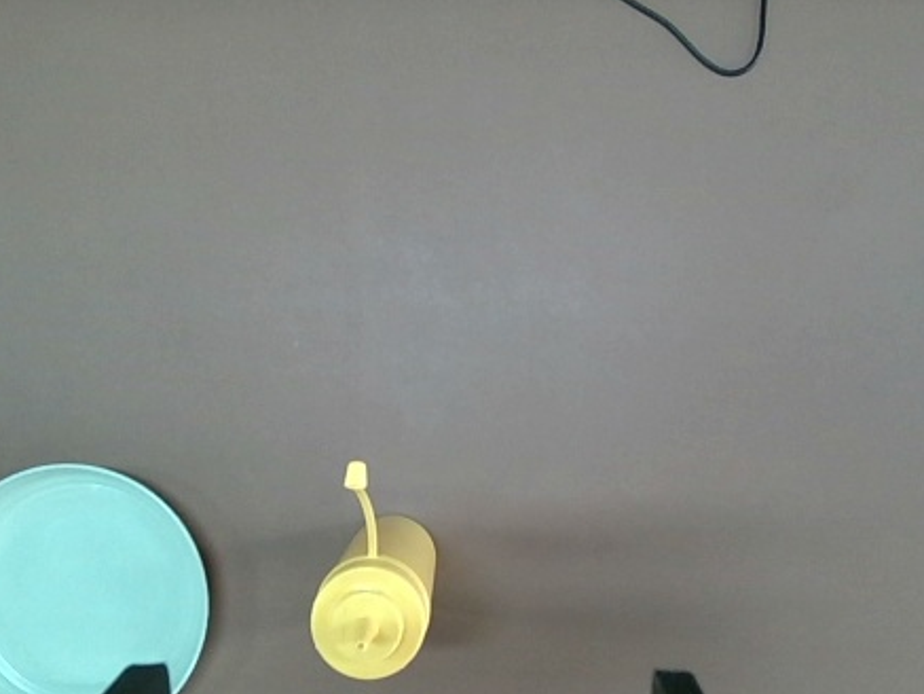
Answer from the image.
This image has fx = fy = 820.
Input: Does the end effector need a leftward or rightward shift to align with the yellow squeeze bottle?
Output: Left.
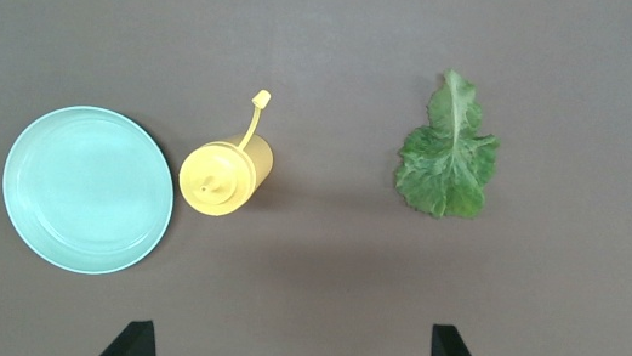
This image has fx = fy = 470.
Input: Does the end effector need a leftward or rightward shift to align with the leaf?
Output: Right.
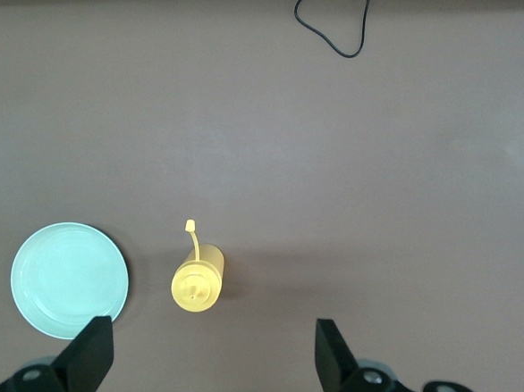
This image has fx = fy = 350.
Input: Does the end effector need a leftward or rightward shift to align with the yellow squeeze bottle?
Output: Left.
